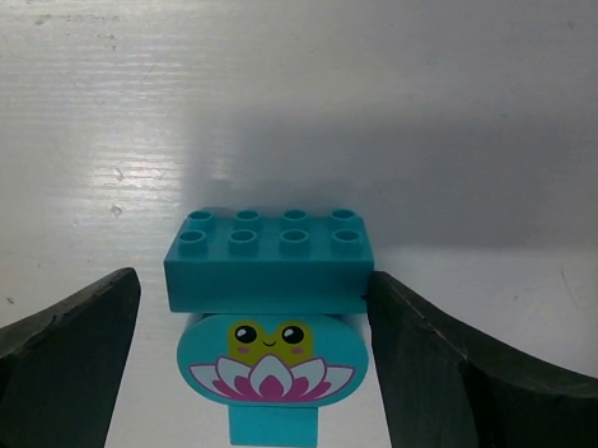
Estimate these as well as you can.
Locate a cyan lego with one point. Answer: (269, 259)
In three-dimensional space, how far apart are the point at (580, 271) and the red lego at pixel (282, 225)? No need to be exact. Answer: not in view
